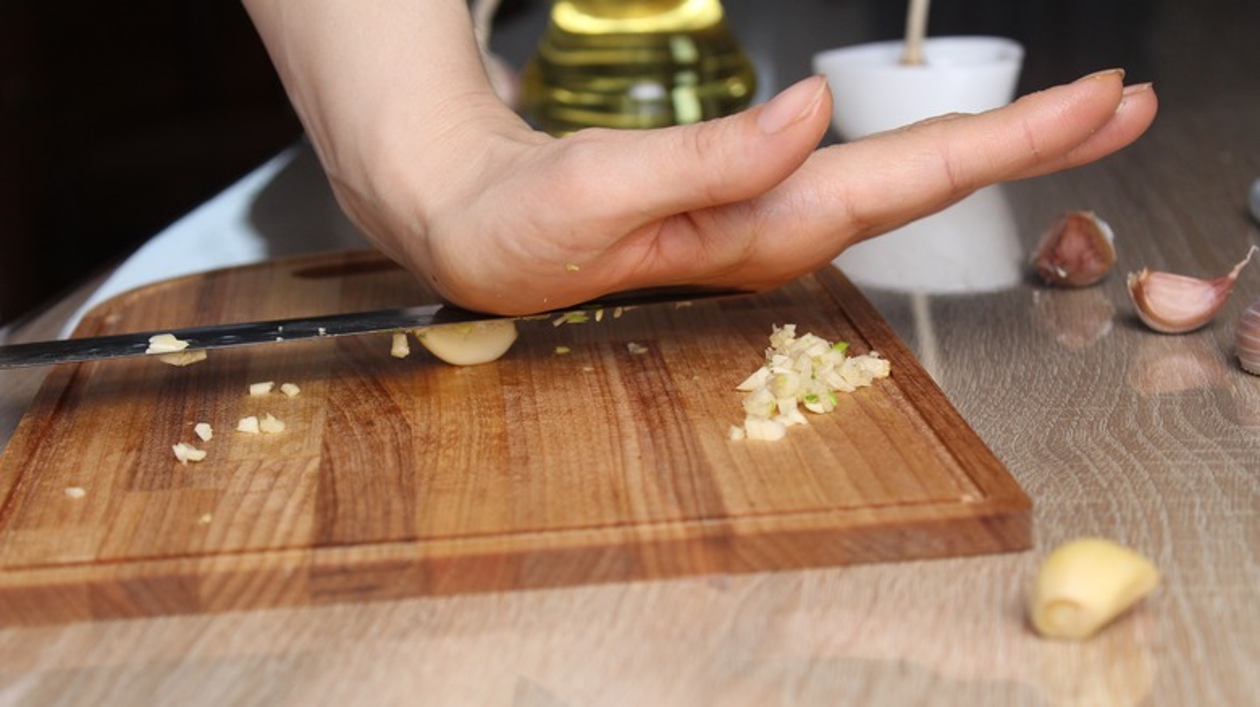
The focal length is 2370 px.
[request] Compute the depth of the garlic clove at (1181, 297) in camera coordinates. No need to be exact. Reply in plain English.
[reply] Roughly 66 centimeters.
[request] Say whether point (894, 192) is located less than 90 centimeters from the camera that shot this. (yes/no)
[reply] yes
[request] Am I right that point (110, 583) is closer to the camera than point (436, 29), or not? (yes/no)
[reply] yes
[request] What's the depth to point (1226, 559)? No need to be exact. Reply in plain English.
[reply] That's 52 centimeters.
